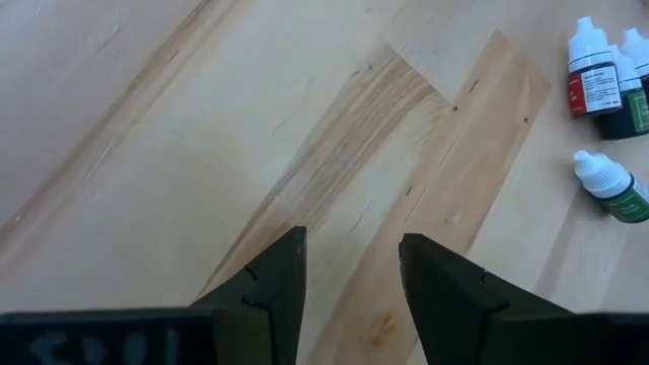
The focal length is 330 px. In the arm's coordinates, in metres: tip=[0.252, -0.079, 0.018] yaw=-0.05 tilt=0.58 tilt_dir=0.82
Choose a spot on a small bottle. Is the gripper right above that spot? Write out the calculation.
Small bottle: at (609, 181)
Spot straight below the gripper: (337, 239)
Gap right in the picture: about 0.132 m
Gap up in the picture: about 0.025 m
Picture right, in the arm's axes = (cos(yaw), sin(yaw)) = (cos(-0.05), sin(-0.05)) = (0.999, -0.050)
Picture up, in the arm's axes = (-sin(yaw), cos(yaw)) = (0.050, 0.999)
Move = gap right * picture right + gap up * picture up = 0.132 * (0.999, -0.050) + 0.025 * (0.050, 0.999) = (0.133, 0.018) m
New position = tip + move = (0.252, -0.079) + (0.133, 0.018) = (0.385, -0.061) m
Length of the move = sqrt(0.133^2 + 0.018^2) = 0.134 m
Lined up (within 0.02 m)? 0.134 >= 0.02, so no
